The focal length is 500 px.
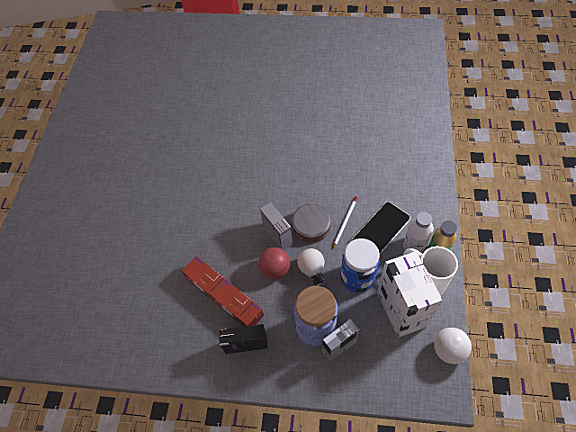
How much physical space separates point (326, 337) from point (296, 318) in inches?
2.67

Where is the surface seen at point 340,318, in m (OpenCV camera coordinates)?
(0.107, 0.207, 1.008)

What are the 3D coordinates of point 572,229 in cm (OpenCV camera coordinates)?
(121.1, 5.5, 211.0)

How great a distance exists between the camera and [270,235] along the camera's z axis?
3.619 ft

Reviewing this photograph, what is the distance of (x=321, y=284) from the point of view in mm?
1008

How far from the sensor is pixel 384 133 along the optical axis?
4.065 feet

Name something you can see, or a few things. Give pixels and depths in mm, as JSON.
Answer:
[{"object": "box", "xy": [340, 339], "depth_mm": 904}, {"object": "can", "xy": [310, 222], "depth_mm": 1083}, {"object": "ball", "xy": [452, 346], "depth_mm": 905}, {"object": "bottle", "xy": [445, 235], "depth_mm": 975}]

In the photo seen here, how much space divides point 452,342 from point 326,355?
23.7 cm

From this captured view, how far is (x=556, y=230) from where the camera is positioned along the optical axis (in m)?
2.11

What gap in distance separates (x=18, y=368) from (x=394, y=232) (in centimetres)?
82.3

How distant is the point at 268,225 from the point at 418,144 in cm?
43.9

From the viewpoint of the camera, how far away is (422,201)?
3.726 ft

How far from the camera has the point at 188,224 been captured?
1.14 meters

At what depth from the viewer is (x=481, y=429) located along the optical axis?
5.712ft

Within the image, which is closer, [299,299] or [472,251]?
[299,299]

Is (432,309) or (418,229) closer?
(432,309)

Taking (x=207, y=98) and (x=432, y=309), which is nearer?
(x=432, y=309)

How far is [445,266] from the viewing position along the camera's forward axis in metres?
1.01
